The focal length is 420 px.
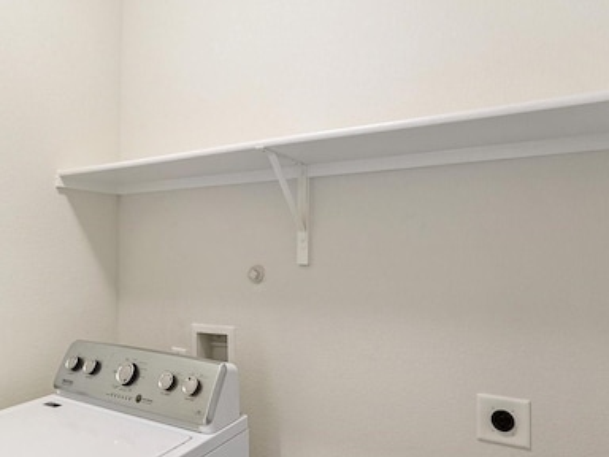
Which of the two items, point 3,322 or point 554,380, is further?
point 3,322

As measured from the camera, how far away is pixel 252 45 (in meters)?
1.56

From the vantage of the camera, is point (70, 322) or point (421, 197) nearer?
point (421, 197)

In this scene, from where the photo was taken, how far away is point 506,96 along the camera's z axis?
3.98 ft

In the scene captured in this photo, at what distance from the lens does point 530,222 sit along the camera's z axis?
3.82ft

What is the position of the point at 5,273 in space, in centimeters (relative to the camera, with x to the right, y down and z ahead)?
(-101, 15, 133)

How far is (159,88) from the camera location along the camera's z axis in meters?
1.73

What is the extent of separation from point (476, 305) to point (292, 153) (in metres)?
0.67

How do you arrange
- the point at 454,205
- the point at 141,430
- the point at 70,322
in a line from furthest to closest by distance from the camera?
the point at 70,322, the point at 454,205, the point at 141,430

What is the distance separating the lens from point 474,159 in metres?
1.21

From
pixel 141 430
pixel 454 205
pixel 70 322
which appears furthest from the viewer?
pixel 70 322

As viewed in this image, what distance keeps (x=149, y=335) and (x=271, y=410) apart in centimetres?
61

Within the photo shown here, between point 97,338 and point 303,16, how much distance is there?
57.0 inches

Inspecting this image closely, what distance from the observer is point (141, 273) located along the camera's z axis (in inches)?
67.3

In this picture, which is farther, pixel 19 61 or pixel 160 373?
pixel 19 61

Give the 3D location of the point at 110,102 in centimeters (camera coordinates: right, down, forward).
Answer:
(-83, -54, 176)

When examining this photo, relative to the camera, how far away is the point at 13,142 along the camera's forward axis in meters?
1.38

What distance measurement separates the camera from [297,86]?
147 cm

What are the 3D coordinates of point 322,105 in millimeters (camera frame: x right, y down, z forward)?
(53, -404, 1431)

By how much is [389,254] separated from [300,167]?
15.7 inches

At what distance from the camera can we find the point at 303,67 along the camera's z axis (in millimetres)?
1468

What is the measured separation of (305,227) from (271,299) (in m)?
0.28

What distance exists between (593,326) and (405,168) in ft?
2.03
